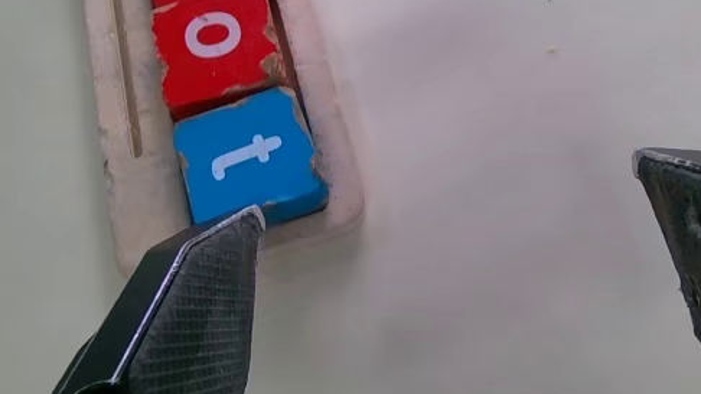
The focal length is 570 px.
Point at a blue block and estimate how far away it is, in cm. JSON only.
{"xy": [245, 150], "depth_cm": 13.4}
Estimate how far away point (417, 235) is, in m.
0.14
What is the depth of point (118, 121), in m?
0.14
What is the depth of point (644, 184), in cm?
10.3
